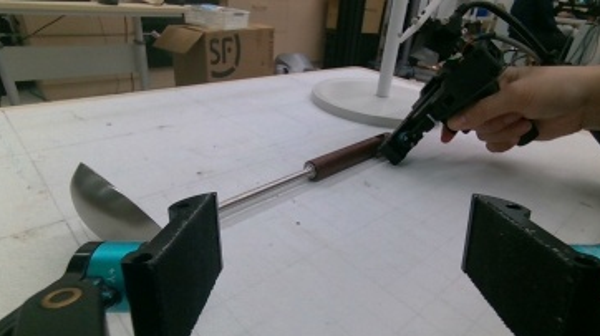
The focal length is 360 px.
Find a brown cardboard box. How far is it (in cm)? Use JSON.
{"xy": [219, 55], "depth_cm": 177.2}
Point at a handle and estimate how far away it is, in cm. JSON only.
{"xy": [348, 156], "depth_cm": 33.7}
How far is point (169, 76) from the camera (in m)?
2.46
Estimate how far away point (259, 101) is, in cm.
49.4
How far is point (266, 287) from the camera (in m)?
0.21
